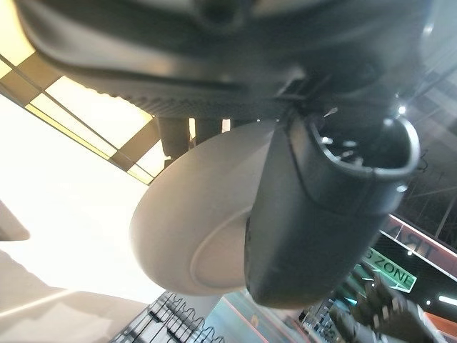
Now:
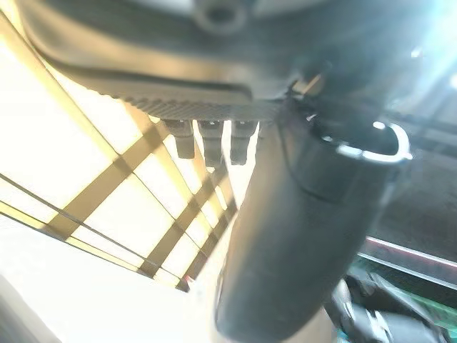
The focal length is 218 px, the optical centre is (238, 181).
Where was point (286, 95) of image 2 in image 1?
on the gripper
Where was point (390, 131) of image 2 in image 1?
on the gripper
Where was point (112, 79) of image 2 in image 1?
on the gripper
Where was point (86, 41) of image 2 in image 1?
on the gripper
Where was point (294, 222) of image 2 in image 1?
moved
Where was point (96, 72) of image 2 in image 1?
on the gripper
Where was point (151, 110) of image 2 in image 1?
on the gripper
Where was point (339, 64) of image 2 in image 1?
on the gripper
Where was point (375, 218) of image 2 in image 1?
on the gripper
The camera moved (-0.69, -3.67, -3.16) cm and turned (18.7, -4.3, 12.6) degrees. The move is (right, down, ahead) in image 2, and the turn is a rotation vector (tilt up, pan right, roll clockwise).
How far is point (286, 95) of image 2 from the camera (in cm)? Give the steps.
Same point in image 1: it moves with the camera, so can't triangulate
Depth ≈ 5.2 cm
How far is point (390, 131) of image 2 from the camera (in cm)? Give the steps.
Same point in image 1: it moves with the camera, so can't triangulate
Depth ≈ 5.5 cm
